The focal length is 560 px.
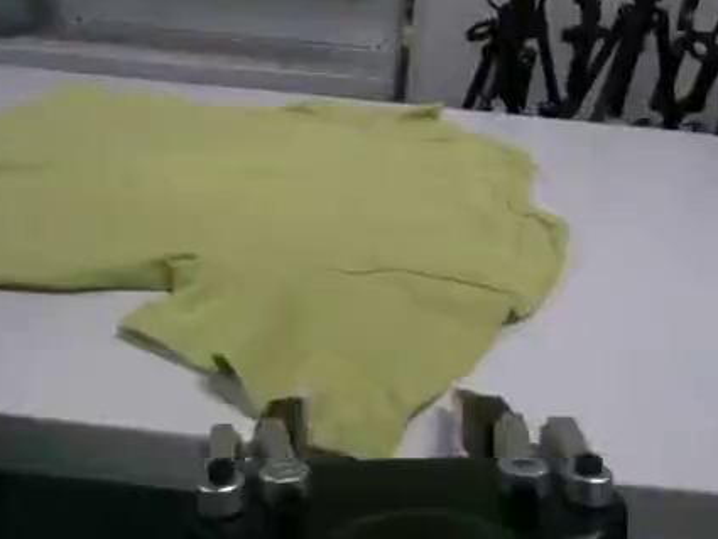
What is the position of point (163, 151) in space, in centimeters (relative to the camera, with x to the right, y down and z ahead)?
(-17.0, -10.2, 49.3)

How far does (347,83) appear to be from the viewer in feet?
3.725

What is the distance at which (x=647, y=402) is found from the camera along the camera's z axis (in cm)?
24.4

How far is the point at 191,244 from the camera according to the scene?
1.113 feet

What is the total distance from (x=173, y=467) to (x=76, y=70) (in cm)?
118.5

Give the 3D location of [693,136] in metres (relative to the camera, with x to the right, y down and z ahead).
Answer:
(0.419, -0.167, 0.692)

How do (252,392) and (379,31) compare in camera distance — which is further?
(379,31)

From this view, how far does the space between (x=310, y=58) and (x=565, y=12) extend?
67.6 centimetres

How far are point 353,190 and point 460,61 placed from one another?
121.7cm

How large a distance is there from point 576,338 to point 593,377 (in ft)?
0.101

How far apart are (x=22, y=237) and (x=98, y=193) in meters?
0.075

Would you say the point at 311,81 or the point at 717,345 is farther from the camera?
the point at 311,81

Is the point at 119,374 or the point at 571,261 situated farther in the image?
the point at 571,261

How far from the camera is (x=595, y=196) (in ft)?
1.557

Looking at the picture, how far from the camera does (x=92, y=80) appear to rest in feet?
2.385

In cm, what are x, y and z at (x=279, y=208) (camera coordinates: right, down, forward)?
(-5.5, -4.2, 39.5)

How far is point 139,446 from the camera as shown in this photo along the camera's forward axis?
0.710 ft

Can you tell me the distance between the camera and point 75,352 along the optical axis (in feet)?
0.823

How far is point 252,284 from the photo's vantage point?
302mm

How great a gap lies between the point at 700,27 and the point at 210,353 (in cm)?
163.3

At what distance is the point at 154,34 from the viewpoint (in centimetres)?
140.2

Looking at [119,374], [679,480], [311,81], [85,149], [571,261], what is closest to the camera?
[679,480]

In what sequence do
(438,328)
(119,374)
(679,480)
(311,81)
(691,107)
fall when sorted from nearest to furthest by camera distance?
(679,480), (119,374), (438,328), (311,81), (691,107)
